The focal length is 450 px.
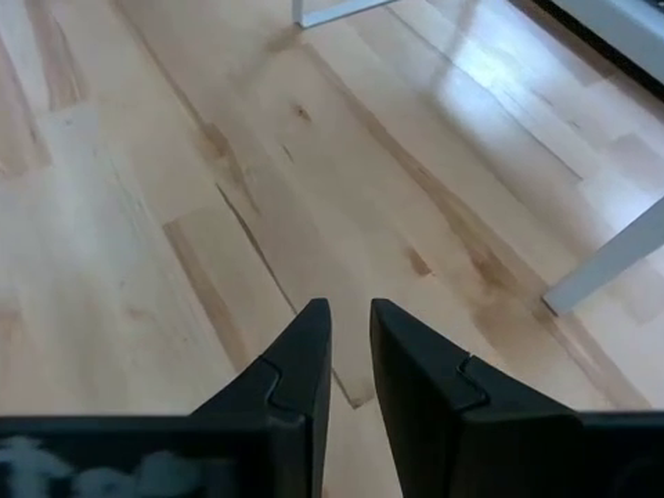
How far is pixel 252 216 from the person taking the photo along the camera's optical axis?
0.946 ft

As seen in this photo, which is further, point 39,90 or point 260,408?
point 39,90

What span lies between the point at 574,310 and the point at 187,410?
232 millimetres

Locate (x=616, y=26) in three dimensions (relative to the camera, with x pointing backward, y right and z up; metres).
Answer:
(-0.172, 0.107, 0.084)

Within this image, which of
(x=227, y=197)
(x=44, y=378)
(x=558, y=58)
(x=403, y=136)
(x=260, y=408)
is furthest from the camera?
(x=558, y=58)

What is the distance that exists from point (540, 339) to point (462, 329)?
46mm

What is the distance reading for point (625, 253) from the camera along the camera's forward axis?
21.6cm

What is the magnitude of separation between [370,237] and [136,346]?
5.98 inches

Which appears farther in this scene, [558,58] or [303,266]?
[558,58]

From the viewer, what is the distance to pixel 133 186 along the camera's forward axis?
291 millimetres

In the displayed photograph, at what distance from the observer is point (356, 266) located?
278 mm

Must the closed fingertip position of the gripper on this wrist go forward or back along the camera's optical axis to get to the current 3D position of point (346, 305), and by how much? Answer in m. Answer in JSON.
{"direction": "forward", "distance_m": 0.155}

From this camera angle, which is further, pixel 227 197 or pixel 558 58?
pixel 558 58

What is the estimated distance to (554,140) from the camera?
0.35 meters

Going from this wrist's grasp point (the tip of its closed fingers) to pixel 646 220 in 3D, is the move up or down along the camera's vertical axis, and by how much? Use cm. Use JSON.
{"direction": "up", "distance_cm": 3.0}

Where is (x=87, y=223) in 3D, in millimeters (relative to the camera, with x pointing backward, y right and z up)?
(-274, -152, 16)

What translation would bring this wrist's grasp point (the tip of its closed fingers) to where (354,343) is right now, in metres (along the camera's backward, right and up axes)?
(-0.144, 0.006, -0.035)

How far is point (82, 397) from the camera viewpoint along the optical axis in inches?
8.87

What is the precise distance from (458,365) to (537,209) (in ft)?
0.90

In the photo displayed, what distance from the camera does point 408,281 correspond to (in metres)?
0.28

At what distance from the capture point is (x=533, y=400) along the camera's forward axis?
63mm

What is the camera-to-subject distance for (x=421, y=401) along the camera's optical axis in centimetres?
7.6

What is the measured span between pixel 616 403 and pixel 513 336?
0.206ft

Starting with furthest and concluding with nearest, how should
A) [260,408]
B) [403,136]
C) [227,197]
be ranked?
[403,136] > [227,197] > [260,408]

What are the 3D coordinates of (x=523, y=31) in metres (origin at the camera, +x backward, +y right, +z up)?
(-0.415, 0.176, 0.200)

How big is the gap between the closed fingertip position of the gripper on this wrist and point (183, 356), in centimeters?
16.3

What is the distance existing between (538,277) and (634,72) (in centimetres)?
24.5
